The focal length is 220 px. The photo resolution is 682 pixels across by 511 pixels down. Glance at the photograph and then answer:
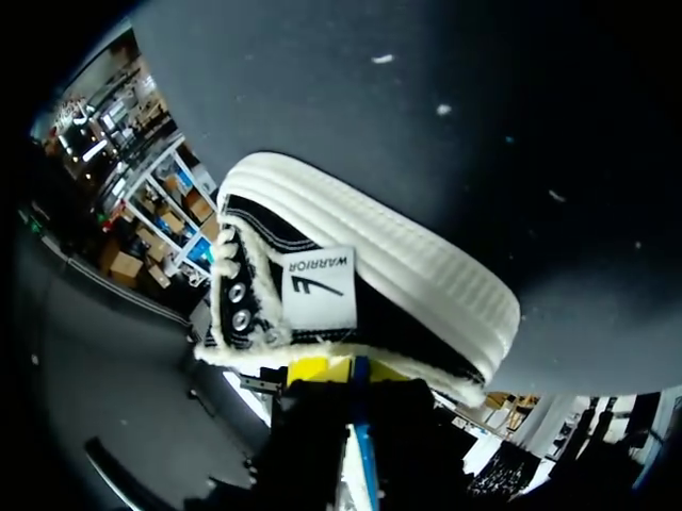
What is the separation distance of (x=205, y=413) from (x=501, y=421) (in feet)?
15.181

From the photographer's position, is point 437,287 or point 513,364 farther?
point 513,364

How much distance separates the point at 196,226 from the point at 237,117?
9.856 feet

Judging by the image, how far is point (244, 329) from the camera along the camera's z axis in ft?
0.319

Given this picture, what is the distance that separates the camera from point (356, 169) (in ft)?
0.313

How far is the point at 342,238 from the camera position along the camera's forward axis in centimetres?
10.0

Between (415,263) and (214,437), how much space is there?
3982 millimetres

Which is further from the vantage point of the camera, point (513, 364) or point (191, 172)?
point (191, 172)

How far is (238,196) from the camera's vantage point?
0.136m

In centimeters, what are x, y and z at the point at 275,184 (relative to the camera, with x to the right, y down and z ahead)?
(-4.7, -5.1, 11.9)

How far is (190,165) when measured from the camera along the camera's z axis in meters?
1.825

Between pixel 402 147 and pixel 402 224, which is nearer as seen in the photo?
pixel 402 147

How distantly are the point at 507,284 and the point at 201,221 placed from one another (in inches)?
125.52

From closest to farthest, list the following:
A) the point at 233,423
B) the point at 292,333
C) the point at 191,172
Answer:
the point at 292,333, the point at 191,172, the point at 233,423

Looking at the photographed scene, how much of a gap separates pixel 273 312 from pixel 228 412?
13.906ft

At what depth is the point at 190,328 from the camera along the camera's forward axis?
341.9cm

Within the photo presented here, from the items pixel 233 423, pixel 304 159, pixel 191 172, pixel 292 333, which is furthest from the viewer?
pixel 233 423

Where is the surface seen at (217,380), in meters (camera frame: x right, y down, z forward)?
(-2.392, 1.894, 3.016)

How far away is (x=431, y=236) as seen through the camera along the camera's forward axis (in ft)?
0.308

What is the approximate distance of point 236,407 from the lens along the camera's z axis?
2882mm

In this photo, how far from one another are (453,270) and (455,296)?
0.035 feet

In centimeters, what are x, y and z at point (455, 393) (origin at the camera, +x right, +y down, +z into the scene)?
(4.5, 5.5, 8.3)

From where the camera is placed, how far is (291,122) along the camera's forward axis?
9.3 cm
